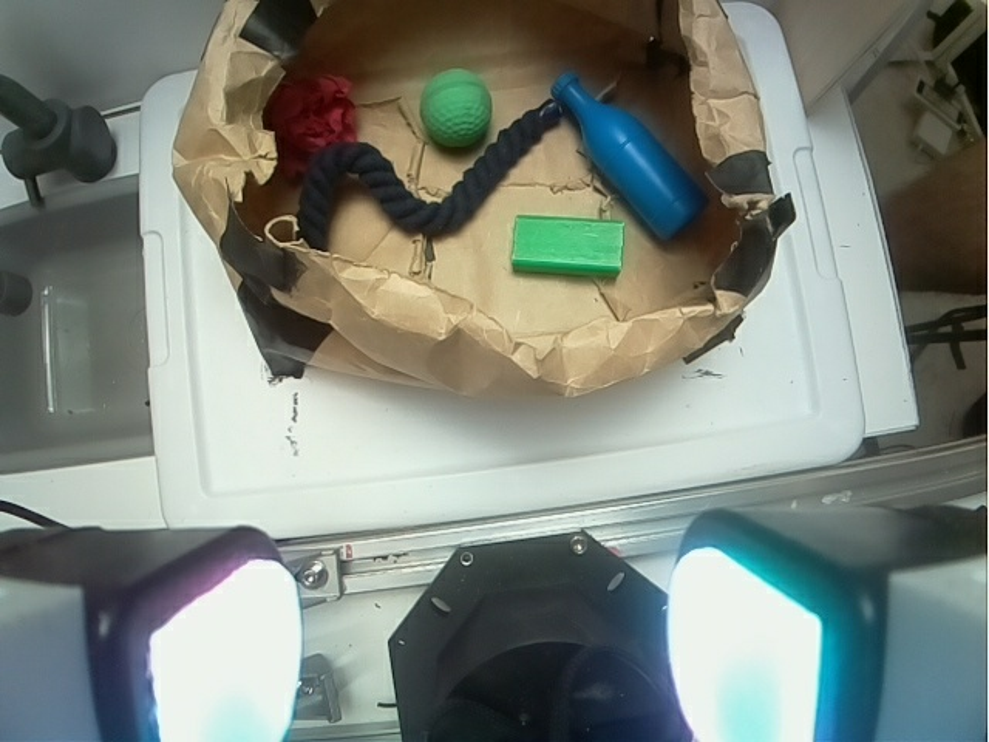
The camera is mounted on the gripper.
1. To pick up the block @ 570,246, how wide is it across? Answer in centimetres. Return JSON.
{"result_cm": 3.2}
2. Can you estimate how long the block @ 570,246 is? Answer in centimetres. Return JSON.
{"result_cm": 6.1}
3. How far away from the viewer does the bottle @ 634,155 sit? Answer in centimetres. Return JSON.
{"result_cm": 27.2}
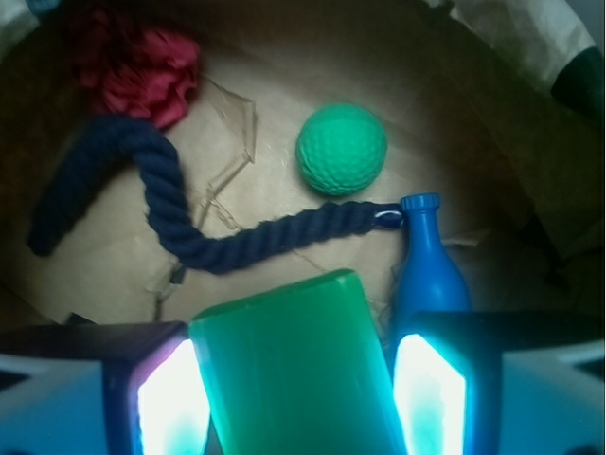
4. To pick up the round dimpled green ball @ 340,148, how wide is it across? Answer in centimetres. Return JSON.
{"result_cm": 4.0}
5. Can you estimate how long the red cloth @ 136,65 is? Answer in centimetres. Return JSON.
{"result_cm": 6.0}
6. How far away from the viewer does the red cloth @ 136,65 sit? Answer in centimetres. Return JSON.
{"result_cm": 12.9}
